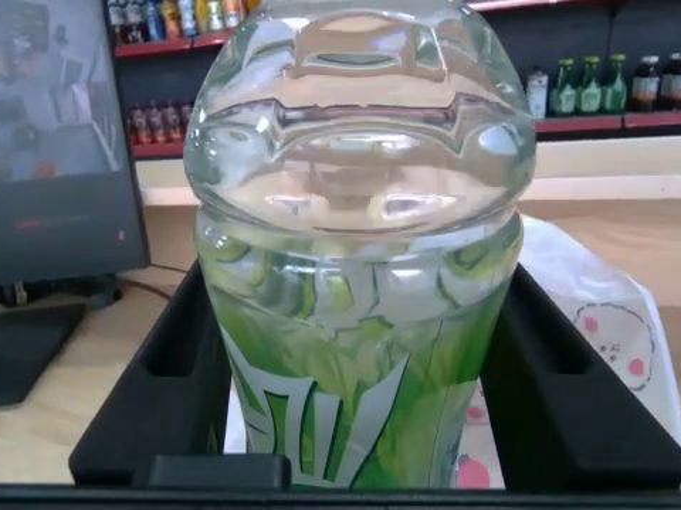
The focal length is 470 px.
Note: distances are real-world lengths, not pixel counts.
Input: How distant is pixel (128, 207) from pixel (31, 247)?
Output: Approximately 0.111 m.
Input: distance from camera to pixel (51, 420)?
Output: Estimated at 0.443 m.
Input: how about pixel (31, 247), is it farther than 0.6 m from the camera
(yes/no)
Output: No
